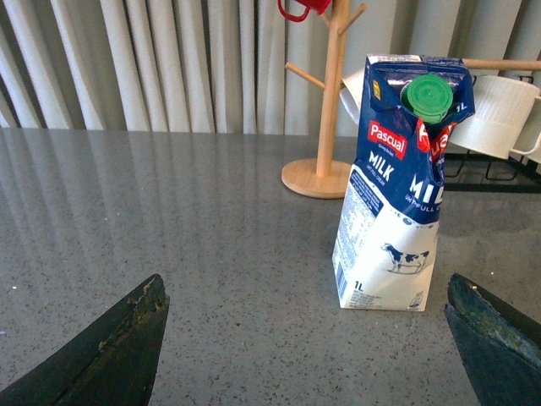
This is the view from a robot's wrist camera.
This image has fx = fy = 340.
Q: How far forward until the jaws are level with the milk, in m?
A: The along-axis distance from the fingertips to the milk works out to 0.132m.
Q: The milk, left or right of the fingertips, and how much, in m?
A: The arm's lateral step to align the jaws with the milk is 0.078m to the right.
